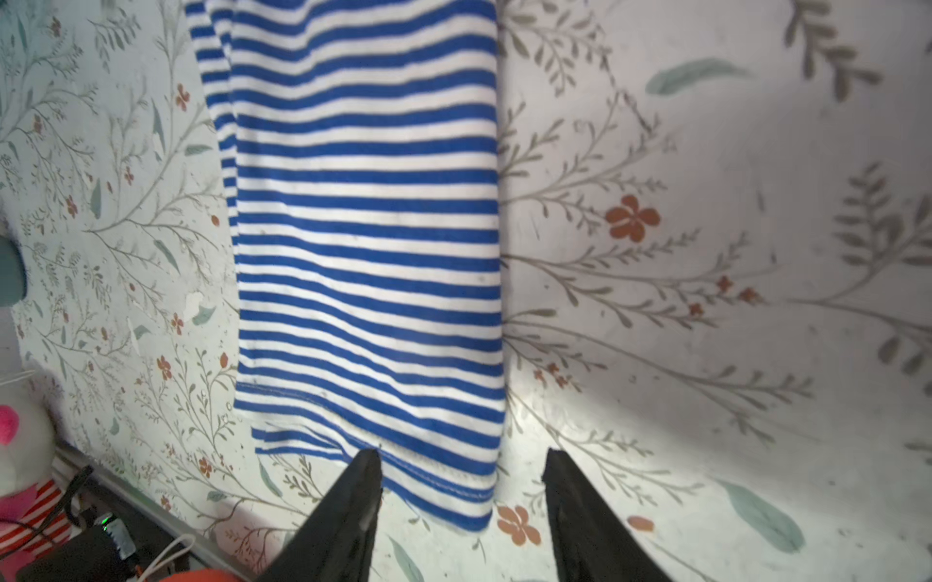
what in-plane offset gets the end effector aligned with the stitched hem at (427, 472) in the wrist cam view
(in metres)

left: 0.014 meters; down: 0.046 meters

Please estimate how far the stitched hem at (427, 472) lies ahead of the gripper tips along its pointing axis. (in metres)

0.031 meters

